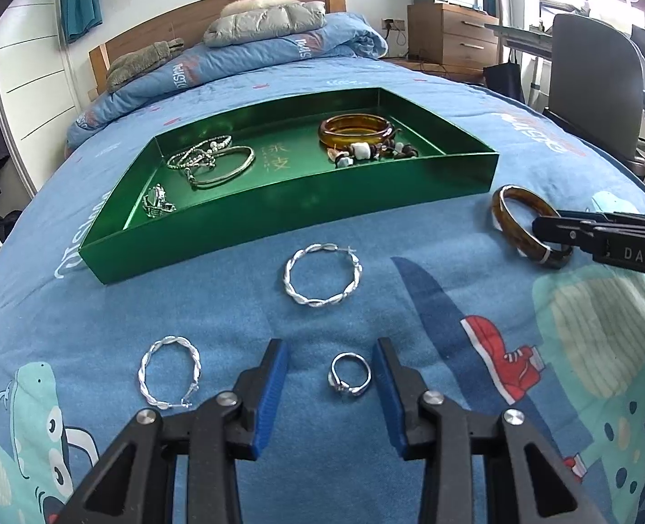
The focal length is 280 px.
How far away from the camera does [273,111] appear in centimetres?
30.3

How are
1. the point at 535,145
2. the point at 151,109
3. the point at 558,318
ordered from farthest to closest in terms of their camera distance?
the point at 151,109 → the point at 535,145 → the point at 558,318

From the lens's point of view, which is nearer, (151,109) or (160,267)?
(160,267)

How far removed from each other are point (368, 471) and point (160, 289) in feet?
0.48

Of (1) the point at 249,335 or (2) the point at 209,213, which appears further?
(2) the point at 209,213

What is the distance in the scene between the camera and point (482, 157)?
159mm

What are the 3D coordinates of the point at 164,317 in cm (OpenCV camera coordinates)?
(-8.8, 3.0, 13.5)

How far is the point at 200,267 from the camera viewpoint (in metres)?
0.16

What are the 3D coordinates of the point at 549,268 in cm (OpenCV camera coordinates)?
(13.9, 0.3, 13.0)

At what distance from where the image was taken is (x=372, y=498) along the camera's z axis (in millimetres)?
74

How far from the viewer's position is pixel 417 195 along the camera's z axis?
0.561 feet

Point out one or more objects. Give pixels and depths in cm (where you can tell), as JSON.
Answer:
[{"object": "shallow glossy green rectangular tray", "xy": [288, 211], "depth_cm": 15.8}, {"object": "blue cartoon-printed bedspread", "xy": [425, 102]}, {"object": "twisted silver hoop bracelet", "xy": [169, 373]}, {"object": "small silver ring", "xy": [349, 375]}, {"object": "small silver trinket", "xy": [157, 201], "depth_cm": 18.9}, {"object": "translucent amber bangle", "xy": [357, 130]}]

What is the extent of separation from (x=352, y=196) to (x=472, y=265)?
0.08 meters

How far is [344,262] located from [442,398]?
0.289ft

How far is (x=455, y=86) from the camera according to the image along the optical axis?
51.5 cm

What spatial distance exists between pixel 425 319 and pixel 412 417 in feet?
0.19

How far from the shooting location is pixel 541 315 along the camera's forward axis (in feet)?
0.37

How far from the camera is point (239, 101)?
0.48 metres
